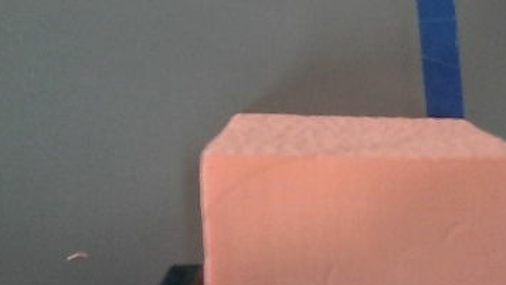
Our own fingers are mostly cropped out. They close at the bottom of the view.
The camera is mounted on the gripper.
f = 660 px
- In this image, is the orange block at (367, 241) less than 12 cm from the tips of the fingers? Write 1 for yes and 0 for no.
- 1
